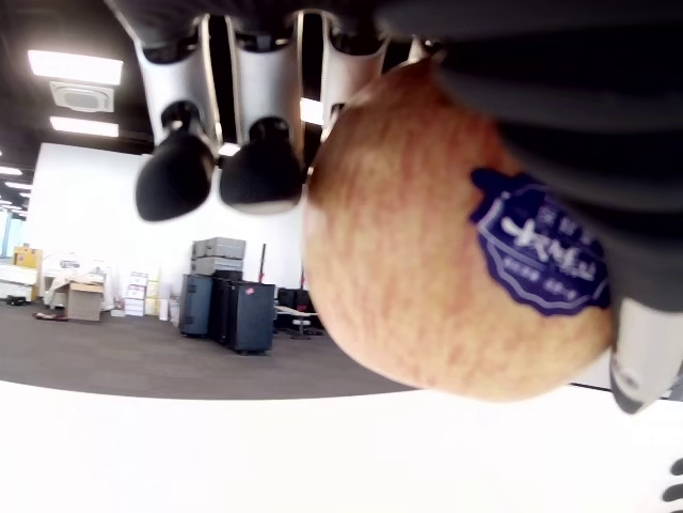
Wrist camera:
Please tell me the depth of the surface at x=233, y=415 as seen from the camera. Roughly is fine.
Answer:
Approximately 21 inches
Let me know the depth of the surface at x=250, y=428. Roughly is fine.
Answer:
Approximately 20 inches
What distance separates the surface at x=257, y=322 from the camera? Roughly is fine.
Answer:
Approximately 177 inches
What is the true 3D distance from the surface at x=101, y=403 to the surface at x=211, y=310? Roughly is fine.
Answer:
Approximately 182 inches
Next, the distance between the surface at x=236, y=436 and the surface at x=233, y=415. Roughly is fine.
Answer:
Approximately 3 inches
